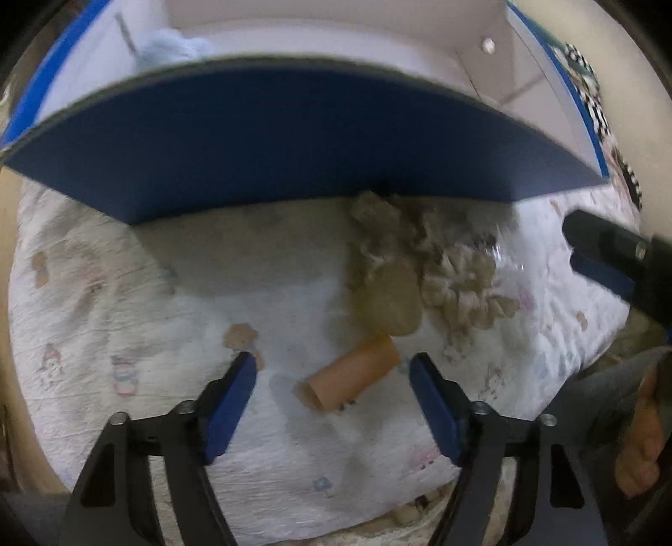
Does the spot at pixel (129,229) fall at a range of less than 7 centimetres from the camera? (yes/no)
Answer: No
